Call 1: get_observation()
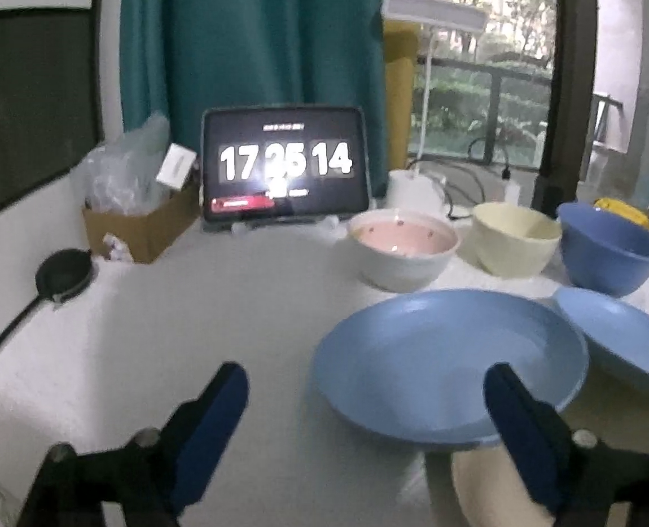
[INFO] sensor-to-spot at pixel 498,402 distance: 3.5 in
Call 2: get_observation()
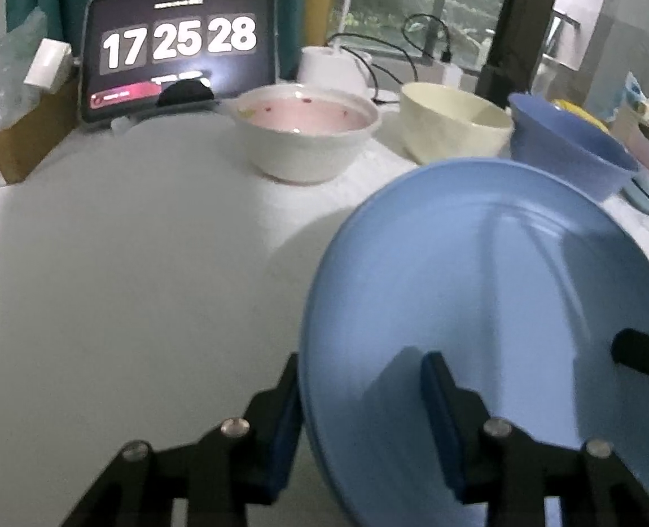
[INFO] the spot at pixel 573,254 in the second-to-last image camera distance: 12.9 in
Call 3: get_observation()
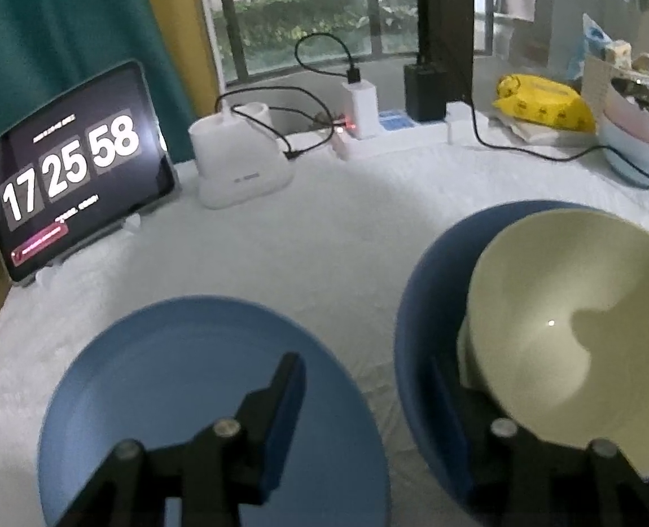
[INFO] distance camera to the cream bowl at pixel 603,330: 5.0 in
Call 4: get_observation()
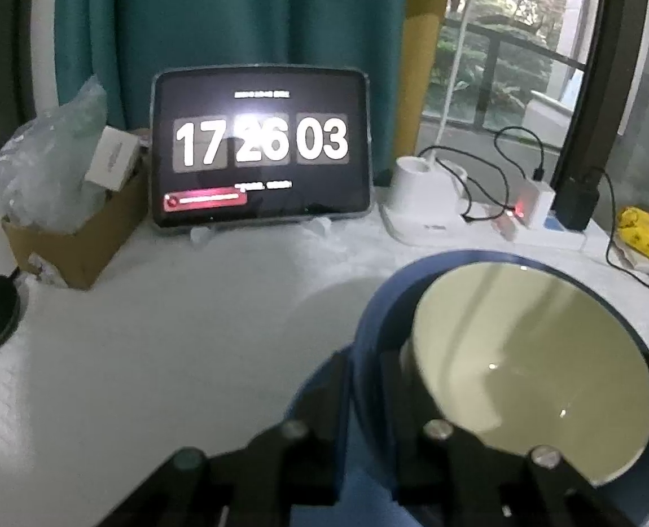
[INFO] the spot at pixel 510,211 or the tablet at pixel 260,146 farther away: the spot at pixel 510,211
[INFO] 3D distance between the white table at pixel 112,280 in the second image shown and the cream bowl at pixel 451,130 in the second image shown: 11.2 in
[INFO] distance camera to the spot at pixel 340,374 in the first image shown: 9.3 in
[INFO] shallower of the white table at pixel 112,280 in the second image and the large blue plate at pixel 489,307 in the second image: the large blue plate
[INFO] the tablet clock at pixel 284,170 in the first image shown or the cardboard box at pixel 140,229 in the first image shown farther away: the tablet clock
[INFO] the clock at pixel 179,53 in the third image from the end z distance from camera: 12.9 in
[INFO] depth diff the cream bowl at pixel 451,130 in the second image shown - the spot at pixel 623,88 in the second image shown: -4.4 in
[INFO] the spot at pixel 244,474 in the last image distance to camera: 2.4 in
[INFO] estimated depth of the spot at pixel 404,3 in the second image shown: 59.0 in
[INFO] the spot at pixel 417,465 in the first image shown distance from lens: 7.2 in
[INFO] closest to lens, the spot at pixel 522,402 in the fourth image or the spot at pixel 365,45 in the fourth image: the spot at pixel 522,402 in the fourth image
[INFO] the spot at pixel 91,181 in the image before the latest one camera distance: 12.3 in
